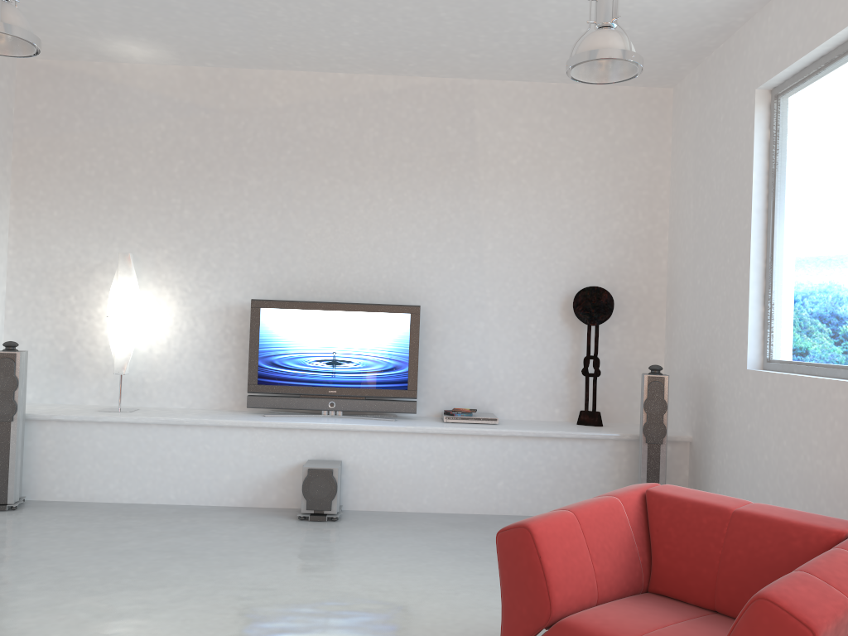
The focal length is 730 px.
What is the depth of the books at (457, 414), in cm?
590.7
